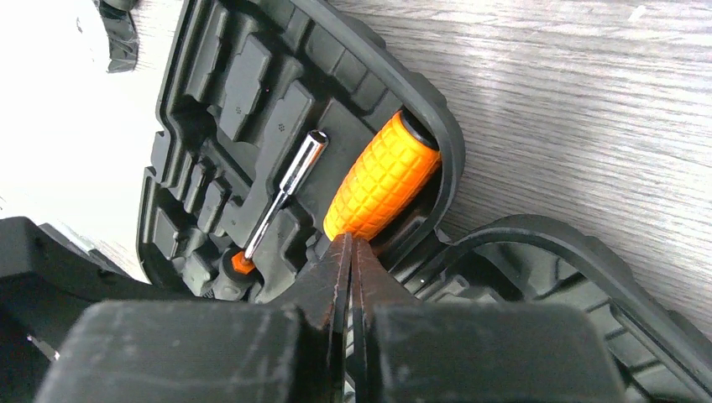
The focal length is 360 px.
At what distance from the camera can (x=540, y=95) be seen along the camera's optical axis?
12.3cm

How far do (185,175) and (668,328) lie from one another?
227 mm

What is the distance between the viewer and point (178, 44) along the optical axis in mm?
169

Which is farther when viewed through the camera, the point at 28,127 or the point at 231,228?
the point at 28,127

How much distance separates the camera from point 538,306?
1.35 inches

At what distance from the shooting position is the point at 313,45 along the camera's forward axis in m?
0.146

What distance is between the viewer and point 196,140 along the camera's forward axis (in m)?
0.201

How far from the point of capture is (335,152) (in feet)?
0.505

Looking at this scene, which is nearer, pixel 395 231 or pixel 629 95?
pixel 629 95

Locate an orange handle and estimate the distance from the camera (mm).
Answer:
(381,181), 122 mm

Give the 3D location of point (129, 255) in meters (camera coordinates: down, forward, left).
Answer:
(0.055, 0.377, 0.239)

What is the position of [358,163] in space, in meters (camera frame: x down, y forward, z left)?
(-0.014, 0.129, 0.000)

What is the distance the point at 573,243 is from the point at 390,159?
0.064m

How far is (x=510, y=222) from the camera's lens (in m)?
0.129

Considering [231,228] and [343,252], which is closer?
[343,252]

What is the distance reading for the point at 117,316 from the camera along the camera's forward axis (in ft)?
0.109

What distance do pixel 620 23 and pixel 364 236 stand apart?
0.344 ft

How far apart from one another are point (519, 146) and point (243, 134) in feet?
0.412
